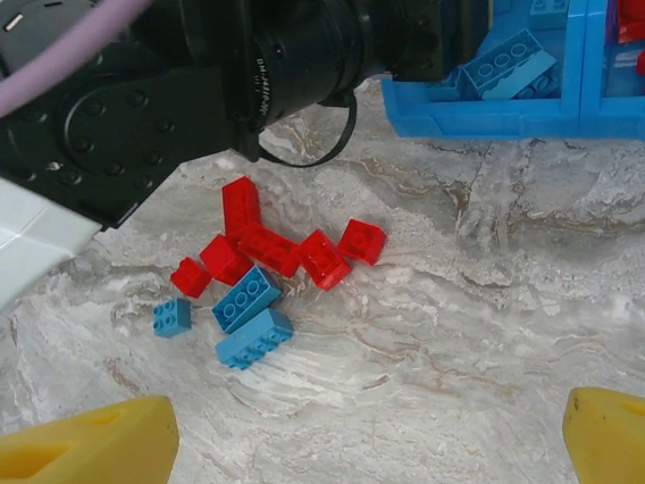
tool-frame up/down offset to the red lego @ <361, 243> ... Down: 9.3 centimetres.
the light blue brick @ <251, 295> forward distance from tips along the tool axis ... 29.5 centimetres.
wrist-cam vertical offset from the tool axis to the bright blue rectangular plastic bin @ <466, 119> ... Up: 1.1 centimetres.
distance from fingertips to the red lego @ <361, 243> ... 29.9 centimetres.
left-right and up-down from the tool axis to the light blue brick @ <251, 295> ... Left: 10.9 centimetres; down: 15.4 centimetres.
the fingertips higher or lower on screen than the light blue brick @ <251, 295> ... Lower.
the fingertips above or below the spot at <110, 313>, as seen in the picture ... Below.
